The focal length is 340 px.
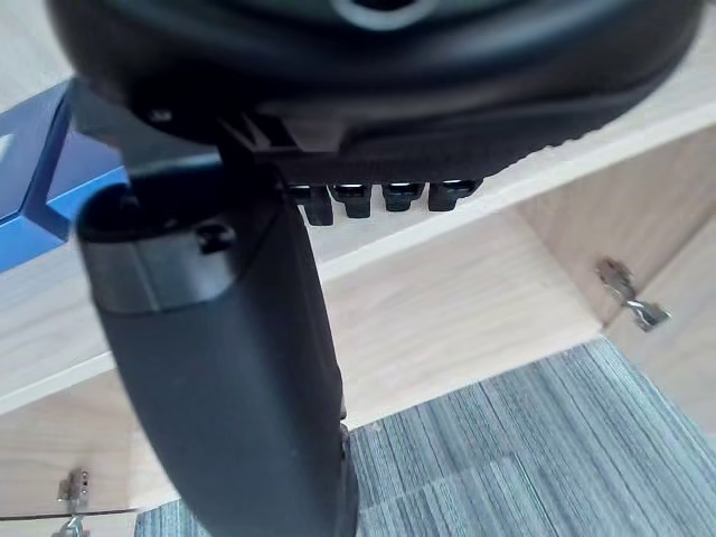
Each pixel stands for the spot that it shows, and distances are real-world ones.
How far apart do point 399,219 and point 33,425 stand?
0.609 metres

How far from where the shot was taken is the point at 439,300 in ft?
1.947

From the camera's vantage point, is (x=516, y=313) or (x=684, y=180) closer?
(x=684, y=180)

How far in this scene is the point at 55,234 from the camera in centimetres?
27.3

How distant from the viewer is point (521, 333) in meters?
0.536

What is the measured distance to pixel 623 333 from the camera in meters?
0.484

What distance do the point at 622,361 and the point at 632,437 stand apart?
0.111 m

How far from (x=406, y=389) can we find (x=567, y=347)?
0.901 feet

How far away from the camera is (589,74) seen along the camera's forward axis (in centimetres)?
4.8

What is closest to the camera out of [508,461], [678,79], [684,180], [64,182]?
[678,79]

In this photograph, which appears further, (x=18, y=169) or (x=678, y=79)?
(x=18, y=169)

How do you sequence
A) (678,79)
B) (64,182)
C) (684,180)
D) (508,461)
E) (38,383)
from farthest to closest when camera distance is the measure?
(508,461)
(684,180)
(64,182)
(38,383)
(678,79)

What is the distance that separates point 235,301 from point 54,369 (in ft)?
0.820

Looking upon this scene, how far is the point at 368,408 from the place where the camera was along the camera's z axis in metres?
0.557

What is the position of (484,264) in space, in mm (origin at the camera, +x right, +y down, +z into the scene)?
(214, -16, 600)

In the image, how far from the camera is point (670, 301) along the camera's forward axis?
370 millimetres

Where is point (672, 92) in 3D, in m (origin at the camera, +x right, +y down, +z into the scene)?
(0.171, -0.101, 0.184)

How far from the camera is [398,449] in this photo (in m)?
0.555

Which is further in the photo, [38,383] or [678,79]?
[38,383]

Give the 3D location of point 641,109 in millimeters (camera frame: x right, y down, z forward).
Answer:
(154, -92, 185)

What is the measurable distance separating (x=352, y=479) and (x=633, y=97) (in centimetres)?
9.5

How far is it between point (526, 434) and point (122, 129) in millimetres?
611

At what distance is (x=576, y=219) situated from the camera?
0.449m
